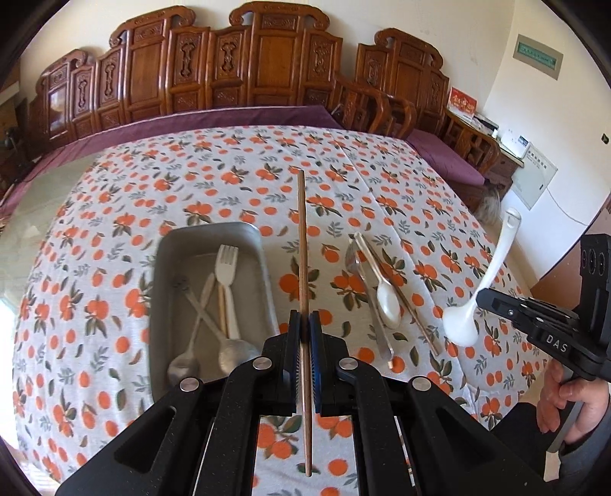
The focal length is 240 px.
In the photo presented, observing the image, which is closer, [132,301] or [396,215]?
[132,301]

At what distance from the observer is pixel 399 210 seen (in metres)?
0.427

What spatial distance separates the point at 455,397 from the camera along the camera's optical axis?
21.8cm

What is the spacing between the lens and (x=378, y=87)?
1.068 metres

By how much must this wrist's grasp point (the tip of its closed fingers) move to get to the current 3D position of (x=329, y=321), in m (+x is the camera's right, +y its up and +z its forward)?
(0.029, -0.038, 0.139)

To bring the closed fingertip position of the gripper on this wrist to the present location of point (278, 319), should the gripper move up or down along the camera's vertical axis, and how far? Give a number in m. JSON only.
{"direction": "down", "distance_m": 0.033}

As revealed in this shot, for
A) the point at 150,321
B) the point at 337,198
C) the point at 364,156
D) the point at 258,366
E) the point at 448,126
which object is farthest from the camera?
the point at 448,126

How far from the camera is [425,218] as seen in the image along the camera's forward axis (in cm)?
42.7

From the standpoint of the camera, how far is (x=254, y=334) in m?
0.243

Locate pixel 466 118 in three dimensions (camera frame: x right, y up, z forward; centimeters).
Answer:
(119.4, 105.1, 119.5)

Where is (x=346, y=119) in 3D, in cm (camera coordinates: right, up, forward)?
(19.4, 65.2, 94.2)

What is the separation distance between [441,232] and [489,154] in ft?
3.633

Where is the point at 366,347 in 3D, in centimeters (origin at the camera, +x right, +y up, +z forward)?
(7.1, -10.2, 25.4)

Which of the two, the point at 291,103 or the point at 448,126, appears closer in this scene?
the point at 291,103

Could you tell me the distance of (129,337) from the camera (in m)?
0.209

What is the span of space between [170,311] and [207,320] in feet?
0.156

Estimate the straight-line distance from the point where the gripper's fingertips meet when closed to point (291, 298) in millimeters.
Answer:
150

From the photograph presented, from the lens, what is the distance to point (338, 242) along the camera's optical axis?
34.6 centimetres

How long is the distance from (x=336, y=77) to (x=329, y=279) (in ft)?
4.025

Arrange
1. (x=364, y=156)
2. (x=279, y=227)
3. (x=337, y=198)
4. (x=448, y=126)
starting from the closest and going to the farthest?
(x=279, y=227), (x=337, y=198), (x=364, y=156), (x=448, y=126)

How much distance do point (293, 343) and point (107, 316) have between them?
0.278 metres

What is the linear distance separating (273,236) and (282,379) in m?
0.272

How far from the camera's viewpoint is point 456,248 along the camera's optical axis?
0.391m

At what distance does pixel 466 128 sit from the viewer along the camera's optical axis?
1.028 m

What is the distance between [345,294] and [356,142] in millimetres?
501

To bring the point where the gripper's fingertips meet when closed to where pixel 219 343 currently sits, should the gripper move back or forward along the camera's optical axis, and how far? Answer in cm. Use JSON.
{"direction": "forward", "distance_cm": 9.9}

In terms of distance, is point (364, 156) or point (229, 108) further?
point (229, 108)
